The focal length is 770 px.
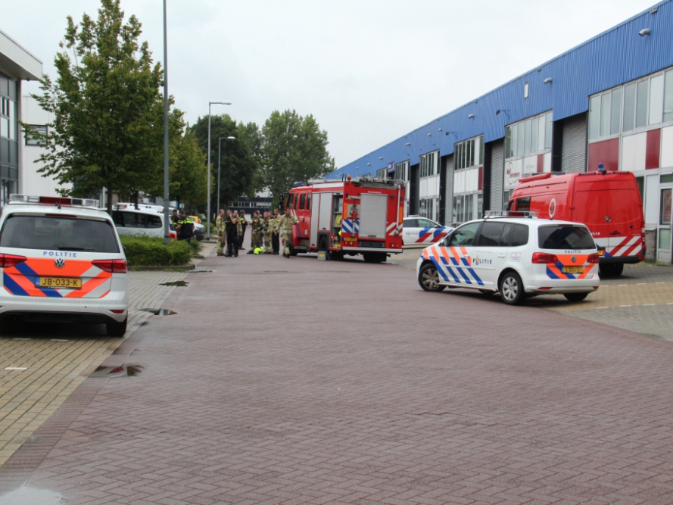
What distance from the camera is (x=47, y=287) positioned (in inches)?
365

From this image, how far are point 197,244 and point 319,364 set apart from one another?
867 inches

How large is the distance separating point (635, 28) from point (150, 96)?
52.6ft

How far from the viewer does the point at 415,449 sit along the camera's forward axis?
16.9 ft

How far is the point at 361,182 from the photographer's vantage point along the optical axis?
90.4ft

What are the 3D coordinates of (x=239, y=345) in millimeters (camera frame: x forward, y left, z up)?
(9431, 1183, -1137)

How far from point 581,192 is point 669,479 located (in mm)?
15308

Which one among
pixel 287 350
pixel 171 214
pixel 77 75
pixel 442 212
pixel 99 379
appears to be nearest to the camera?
pixel 99 379

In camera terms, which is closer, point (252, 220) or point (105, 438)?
point (105, 438)

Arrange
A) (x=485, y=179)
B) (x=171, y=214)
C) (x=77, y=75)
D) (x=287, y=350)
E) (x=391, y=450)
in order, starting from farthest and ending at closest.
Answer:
(x=485, y=179), (x=171, y=214), (x=77, y=75), (x=287, y=350), (x=391, y=450)

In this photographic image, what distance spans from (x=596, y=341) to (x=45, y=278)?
7.02m

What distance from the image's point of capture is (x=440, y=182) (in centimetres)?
5023

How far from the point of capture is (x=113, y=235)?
9.93m

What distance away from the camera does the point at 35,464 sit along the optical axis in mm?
4772

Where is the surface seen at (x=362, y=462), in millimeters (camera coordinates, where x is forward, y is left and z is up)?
(4862, -167, -1326)

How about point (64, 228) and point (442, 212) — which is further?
point (442, 212)

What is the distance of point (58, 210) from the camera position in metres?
9.80

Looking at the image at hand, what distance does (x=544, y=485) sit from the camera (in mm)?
4472

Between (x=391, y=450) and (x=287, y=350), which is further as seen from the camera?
(x=287, y=350)

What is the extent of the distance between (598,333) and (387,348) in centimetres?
349

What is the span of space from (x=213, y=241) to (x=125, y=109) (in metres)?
23.9

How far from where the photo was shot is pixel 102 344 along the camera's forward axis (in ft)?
31.2

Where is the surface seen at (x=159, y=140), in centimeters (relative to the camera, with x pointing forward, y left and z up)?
(2612, 599, 379)
